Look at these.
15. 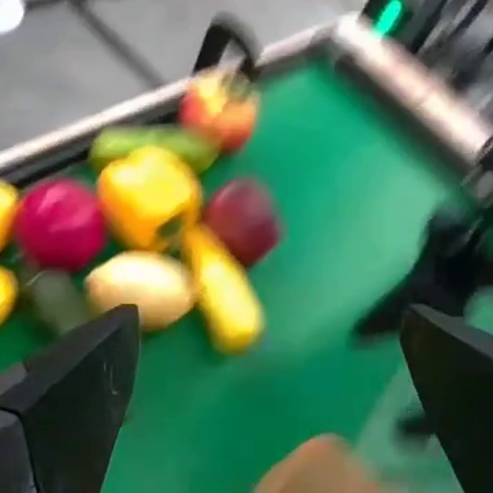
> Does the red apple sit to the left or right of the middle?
left
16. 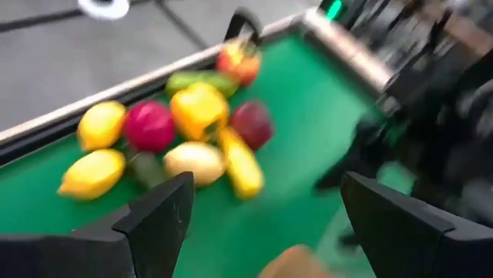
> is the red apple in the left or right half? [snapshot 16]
left
